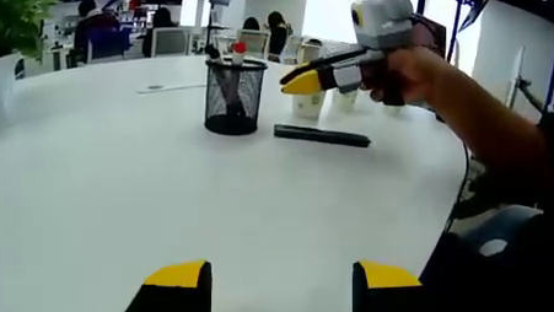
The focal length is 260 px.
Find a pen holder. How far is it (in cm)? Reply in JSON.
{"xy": [232, 85], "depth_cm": 33.4}
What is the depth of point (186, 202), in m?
0.220
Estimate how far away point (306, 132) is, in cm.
38.2
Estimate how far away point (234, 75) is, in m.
0.327
